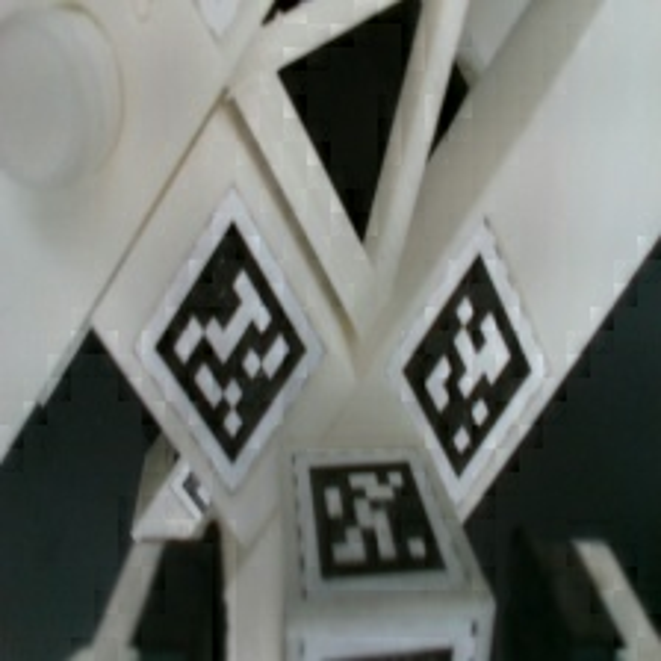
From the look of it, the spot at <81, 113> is 2.9in from the camera.
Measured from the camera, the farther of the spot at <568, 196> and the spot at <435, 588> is the spot at <568, 196>.
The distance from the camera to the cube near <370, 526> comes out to 3.3in.
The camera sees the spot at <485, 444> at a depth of 4.2in.
